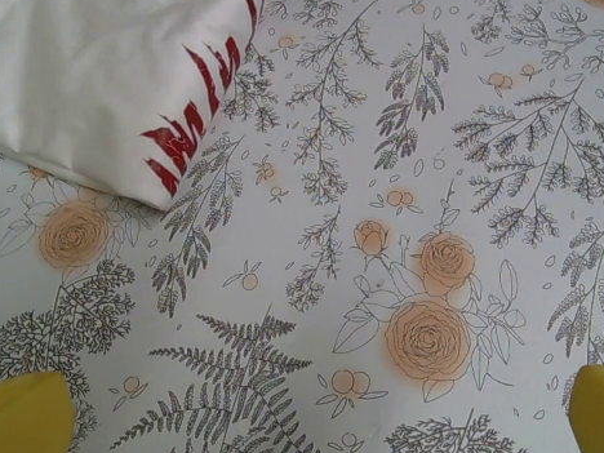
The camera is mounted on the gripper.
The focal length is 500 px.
Q1. Does the cloth at (97, 52) lie left or right of the jaws?
1. right
2. left
A1. 2

Q2. Going by the picture from the wrist, should the gripper shift up or shift down to point at the cloth at (97, 52)?
1. down
2. up
A2. 2

